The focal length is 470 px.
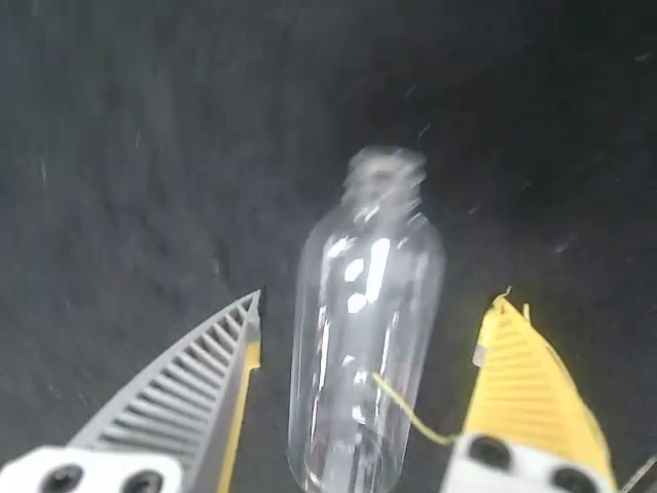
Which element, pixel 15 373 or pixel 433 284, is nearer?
pixel 433 284

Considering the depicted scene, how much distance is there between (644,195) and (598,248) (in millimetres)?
20

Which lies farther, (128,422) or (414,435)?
(414,435)

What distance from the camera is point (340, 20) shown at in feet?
0.43

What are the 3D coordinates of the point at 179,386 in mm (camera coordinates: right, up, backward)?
(-30, -28, -94)

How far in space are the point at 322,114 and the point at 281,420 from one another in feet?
0.40

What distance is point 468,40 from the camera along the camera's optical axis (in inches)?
5.16

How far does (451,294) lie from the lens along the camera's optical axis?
160 millimetres

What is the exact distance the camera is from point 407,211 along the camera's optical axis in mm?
144

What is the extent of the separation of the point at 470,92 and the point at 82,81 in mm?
120

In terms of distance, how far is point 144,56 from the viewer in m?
0.14

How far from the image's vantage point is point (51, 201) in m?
0.17

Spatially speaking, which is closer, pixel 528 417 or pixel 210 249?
pixel 528 417

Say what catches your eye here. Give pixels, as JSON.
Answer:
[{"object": "uncapped bottle", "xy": [364, 339]}]

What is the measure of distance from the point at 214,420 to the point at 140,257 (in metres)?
0.10

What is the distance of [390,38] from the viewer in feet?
0.44

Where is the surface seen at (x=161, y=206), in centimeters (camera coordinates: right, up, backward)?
(-5.8, 1.4, -16.1)

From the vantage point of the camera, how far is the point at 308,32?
0.441 ft
